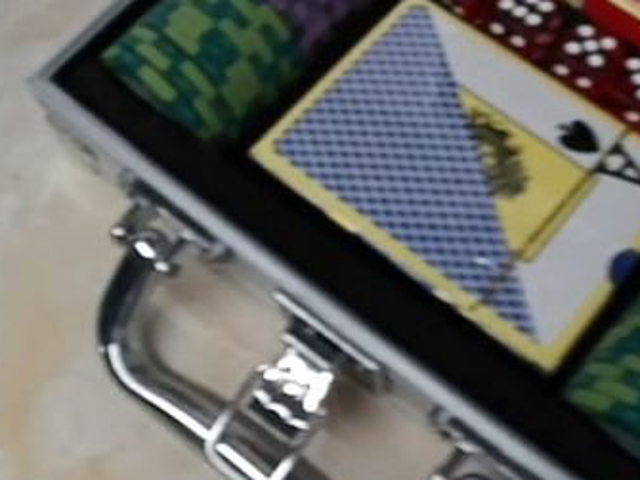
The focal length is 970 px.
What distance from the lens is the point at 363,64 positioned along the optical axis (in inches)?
9.70

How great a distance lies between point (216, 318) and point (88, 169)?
58 millimetres

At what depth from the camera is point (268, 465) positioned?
0.215m

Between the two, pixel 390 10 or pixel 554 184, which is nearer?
pixel 554 184

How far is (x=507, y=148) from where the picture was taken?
232 millimetres

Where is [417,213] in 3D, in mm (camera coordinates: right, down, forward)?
(23, -6, 227)

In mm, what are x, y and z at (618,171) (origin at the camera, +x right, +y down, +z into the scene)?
(72, -17, 228)

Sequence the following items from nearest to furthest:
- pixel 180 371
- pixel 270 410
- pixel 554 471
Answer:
pixel 554 471
pixel 270 410
pixel 180 371

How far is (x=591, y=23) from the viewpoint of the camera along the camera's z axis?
260mm

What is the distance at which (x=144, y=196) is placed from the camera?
230 mm

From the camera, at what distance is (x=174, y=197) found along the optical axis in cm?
22.5

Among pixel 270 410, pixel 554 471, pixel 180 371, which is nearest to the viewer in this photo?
pixel 554 471

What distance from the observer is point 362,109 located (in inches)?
9.46

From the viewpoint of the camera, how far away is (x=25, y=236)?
0.859ft

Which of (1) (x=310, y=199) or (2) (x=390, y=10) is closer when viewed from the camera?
(1) (x=310, y=199)

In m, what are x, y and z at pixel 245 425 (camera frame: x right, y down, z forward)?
(-0.017, 0.042, 0.218)

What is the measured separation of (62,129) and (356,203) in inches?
3.18

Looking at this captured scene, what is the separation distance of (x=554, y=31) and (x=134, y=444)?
0.506 feet

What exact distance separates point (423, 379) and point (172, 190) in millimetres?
73

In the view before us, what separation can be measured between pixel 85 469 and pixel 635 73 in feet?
0.565

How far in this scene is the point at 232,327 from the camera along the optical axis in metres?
0.245

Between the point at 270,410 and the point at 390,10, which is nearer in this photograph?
the point at 270,410

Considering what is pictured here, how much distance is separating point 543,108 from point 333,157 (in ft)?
0.176
